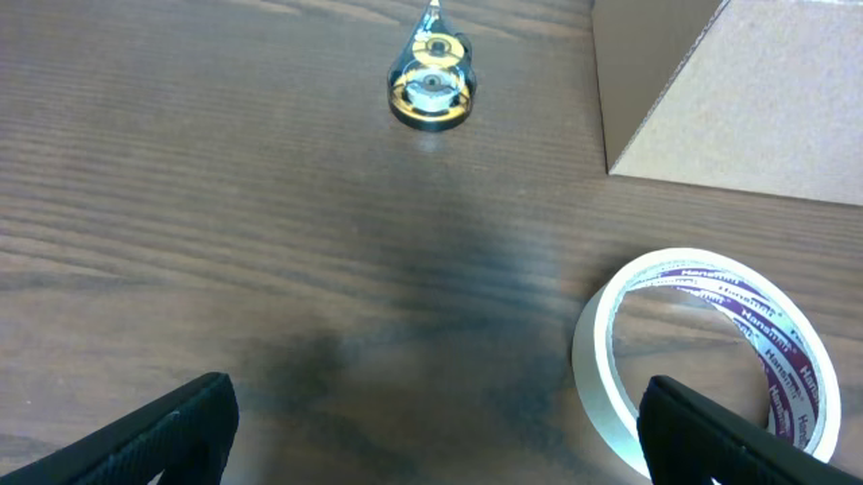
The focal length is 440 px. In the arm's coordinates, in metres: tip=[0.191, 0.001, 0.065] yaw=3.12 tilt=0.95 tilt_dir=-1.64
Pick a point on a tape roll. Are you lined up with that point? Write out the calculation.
Tape roll: pixel (691, 270)
Where the gripper would land if lowered straight down: (417, 431)
Offset right in the picture ~ 0.112 m
Offset up in the picture ~ 0.062 m
Picture right, in the arm's axes = (cos(yaw), sin(yaw)) = (cos(3.12), sin(3.12)) = (-1.000, 0.022)
Picture up, in the arm's axes = (-sin(yaw), cos(yaw)) = (-0.022, -1.000)
Move = offset right * picture right + offset up * picture up = 0.112 * (-1.000, 0.022) + 0.062 * (-0.022, -1.000) = (-0.113, -0.060) m
Target = tip + move = (0.191, 0.001) + (-0.113, -0.060) = (0.078, -0.059) m
Distance to move = sqrt((-0.113)**2 + (-0.060)**2) = 0.128 m
Lined up (within 0.02 m)? 0.128 >= 0.02, so no
